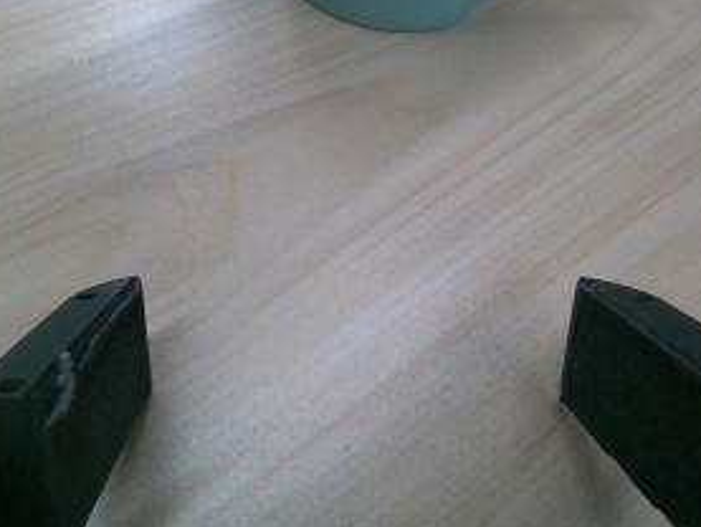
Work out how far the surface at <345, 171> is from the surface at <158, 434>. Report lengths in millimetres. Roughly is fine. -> 72 mm.
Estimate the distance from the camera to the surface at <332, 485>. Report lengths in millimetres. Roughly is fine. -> 96 mm.
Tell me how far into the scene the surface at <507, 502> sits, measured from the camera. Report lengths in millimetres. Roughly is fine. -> 98 mm.
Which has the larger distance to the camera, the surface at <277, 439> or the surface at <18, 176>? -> The surface at <18, 176>.
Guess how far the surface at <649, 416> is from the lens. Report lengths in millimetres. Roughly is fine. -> 76 mm.
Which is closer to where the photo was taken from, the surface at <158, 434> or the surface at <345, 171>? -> The surface at <158, 434>.
